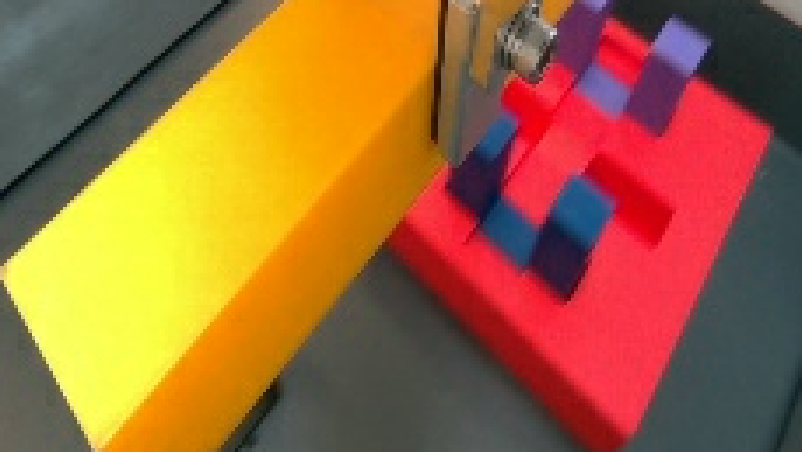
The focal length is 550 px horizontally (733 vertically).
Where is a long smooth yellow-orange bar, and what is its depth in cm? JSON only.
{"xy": [169, 296], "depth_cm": 10.5}
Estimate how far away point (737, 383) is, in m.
0.39
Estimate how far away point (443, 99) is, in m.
0.13
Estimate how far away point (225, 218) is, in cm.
11.3
